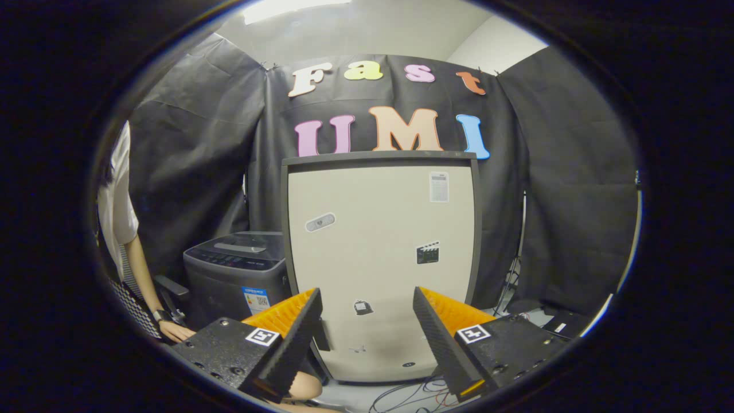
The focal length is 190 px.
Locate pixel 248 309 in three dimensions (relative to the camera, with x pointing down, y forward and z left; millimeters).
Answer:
(271, 332, 304)

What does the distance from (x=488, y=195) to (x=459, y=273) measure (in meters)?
0.628

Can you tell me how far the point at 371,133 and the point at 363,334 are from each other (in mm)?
830

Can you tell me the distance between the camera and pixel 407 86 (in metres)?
0.755

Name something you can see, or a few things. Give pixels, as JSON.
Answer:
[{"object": "person", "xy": [117, 218]}]

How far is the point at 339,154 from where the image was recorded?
11.64 inches

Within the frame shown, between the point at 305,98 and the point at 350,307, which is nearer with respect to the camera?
the point at 350,307

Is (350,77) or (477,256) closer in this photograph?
(477,256)

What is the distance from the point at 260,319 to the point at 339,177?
270 millimetres

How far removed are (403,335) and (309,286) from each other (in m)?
0.250

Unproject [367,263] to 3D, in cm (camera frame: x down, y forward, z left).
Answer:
(10.3, 33.1, 0.8)

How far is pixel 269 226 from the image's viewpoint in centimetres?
79.9

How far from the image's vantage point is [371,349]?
34.5 cm

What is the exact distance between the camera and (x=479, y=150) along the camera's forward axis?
76.1cm

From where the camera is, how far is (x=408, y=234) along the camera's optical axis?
1.068 feet

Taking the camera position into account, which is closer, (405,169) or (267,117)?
(405,169)

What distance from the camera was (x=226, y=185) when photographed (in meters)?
0.659

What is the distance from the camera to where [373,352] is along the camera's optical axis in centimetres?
34.6
